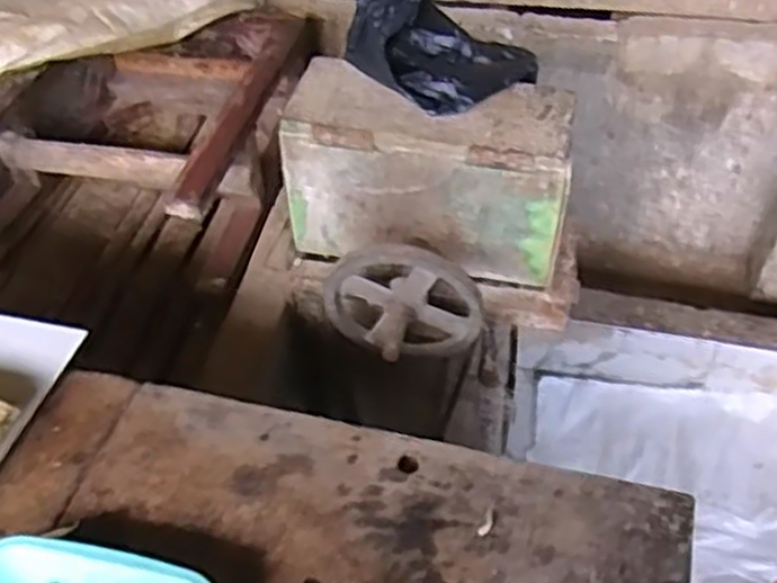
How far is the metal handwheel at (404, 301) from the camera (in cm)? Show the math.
Edge pixels: (323, 303), (483, 304)
Actual size: about 19.3 cm
Apparent size = sqrt((483 - 323)^2 + (304 - 303)^2) = 160 px
Focal length: about 870 px
Distance from the camera = focal length * actual size / apparent size = 870 * 19.3 / 160 = 104.9 cm
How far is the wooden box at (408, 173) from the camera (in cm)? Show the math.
Edge pixels: (279, 150), (569, 190)
Actual size: about 37.4 cm
Apparent size = sqrt((569 - 279)^2 + (190 - 150)^2) = 293 px
Distance from the camera = focal length * actual size / apparent size = 870 * 37.4 / 293 = 111.1 cm
